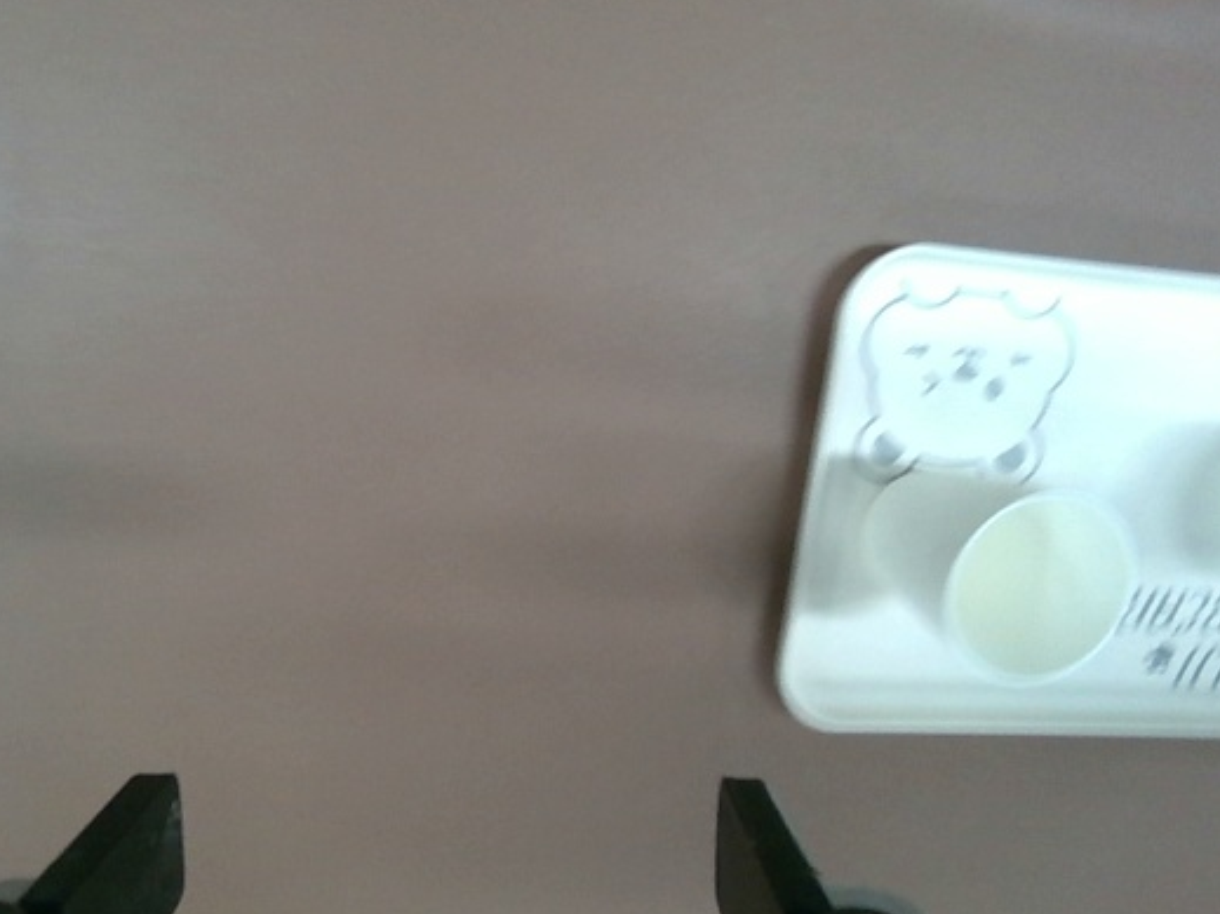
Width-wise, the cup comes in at 9.6 cm.
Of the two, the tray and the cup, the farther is the tray.
